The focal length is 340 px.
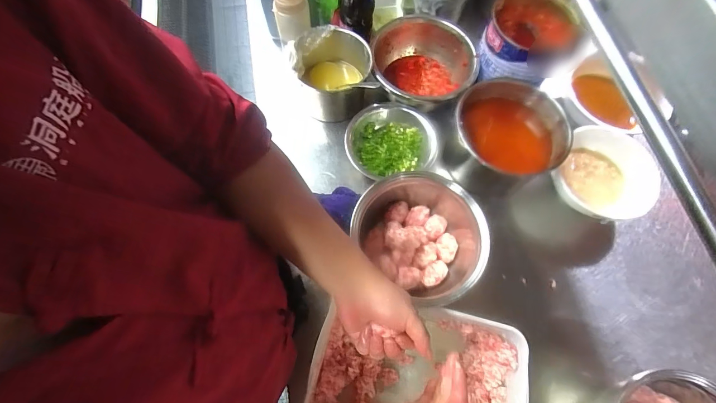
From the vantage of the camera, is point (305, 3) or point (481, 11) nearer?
point (305, 3)

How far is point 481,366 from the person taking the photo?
1.755ft

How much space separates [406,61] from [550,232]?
47.0 centimetres

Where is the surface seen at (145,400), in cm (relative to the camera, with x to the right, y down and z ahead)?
(-12.7, 11.9, 20.5)

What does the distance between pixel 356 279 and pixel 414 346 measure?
107 millimetres

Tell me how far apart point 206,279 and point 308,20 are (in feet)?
1.898

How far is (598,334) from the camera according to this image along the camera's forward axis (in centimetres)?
58.7

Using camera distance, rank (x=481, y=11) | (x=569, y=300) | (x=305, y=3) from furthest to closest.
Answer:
(x=481, y=11) > (x=305, y=3) > (x=569, y=300)

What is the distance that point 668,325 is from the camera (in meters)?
0.592

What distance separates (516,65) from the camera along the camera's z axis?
0.620m

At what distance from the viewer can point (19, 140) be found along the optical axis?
16.3 centimetres

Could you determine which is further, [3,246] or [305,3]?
[305,3]

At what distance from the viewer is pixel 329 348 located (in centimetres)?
52.7

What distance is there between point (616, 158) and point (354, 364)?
58.7 centimetres

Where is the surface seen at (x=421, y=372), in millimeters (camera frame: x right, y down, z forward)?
(103, 276, 555)

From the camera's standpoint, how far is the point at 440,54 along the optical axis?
0.751 metres

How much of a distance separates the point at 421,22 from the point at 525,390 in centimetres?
67.8

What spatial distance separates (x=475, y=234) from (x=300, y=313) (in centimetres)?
36.2

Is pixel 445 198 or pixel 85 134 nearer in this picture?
pixel 85 134

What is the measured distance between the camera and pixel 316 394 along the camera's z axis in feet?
1.694

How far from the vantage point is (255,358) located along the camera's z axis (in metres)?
0.304

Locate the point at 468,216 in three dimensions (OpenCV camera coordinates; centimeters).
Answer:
(20.4, 2.7, 63.6)

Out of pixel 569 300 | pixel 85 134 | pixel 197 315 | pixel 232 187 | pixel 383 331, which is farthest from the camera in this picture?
pixel 569 300
